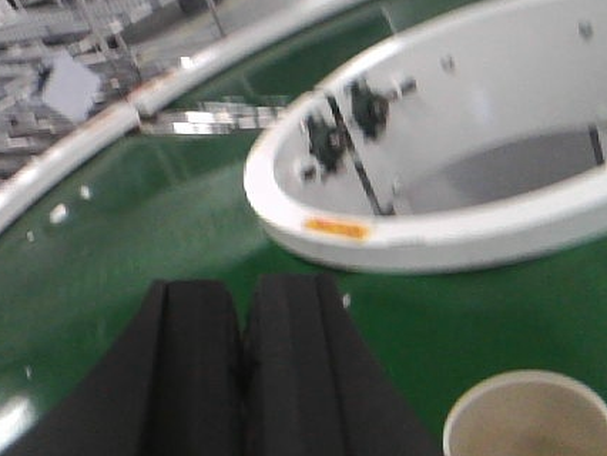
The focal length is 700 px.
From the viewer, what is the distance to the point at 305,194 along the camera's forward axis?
37.57 inches

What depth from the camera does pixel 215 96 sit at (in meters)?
1.364

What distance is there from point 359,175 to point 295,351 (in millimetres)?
995

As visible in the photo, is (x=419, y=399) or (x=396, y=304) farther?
(x=396, y=304)

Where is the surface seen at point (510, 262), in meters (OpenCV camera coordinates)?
(0.173, 0.028, 0.619)

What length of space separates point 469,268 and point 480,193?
0.576 m

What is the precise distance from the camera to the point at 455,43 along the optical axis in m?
1.101

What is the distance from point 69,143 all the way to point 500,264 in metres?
0.949

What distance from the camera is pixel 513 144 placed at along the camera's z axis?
3.839ft

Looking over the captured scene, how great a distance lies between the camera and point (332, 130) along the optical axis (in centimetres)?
99.9

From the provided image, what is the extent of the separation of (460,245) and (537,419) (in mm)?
235

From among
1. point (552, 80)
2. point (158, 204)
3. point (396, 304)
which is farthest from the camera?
point (552, 80)

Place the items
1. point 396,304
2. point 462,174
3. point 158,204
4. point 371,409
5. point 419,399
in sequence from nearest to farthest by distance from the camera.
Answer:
point 371,409, point 419,399, point 396,304, point 158,204, point 462,174

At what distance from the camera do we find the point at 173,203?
990 mm

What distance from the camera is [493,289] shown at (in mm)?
600

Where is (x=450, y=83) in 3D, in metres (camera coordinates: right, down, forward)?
(0.233, -0.230, 1.123)

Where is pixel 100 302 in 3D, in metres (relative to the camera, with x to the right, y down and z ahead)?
(-0.237, 0.088, 0.820)

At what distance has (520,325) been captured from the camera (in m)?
0.558

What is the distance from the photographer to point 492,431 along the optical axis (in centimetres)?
39.7

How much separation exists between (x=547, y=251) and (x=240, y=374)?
553mm

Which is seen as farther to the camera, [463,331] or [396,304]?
[396,304]

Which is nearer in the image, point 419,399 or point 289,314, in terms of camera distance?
point 289,314

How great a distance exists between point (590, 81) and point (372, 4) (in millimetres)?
578
